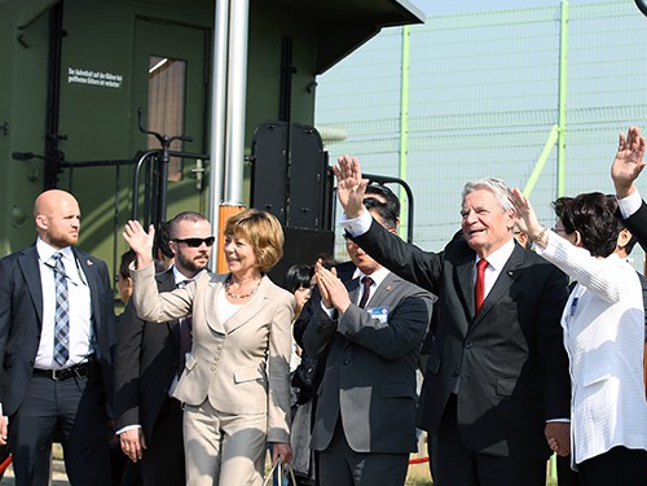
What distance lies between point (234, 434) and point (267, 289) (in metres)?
0.69

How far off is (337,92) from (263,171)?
6907 mm

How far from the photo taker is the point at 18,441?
679 centimetres

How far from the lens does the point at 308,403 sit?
7716 millimetres

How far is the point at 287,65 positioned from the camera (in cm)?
1085

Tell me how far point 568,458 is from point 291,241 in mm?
3306

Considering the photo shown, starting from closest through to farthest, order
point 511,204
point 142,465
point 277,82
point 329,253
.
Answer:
point 511,204 < point 142,465 < point 329,253 < point 277,82

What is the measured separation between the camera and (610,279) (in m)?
5.38

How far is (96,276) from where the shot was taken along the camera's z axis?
7151 millimetres

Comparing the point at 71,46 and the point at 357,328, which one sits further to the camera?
the point at 71,46

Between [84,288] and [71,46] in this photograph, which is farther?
[71,46]

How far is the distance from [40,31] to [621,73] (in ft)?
19.9

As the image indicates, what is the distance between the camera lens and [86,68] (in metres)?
9.71

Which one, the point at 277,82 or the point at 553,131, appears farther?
the point at 553,131

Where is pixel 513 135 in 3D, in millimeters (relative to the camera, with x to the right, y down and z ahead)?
(1910, -1082, 13623)

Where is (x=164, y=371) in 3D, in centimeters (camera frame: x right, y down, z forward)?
(-79, 64, 680)

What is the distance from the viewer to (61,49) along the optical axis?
9.61 meters

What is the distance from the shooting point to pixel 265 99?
1072 centimetres

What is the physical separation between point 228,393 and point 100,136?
4.11 m

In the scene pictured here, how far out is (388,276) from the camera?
6348 mm

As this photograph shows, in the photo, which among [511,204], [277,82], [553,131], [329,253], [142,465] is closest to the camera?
[511,204]

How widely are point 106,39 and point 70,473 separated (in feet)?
12.9

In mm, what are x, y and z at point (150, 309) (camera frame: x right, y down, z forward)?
(-794, 303, 6234)
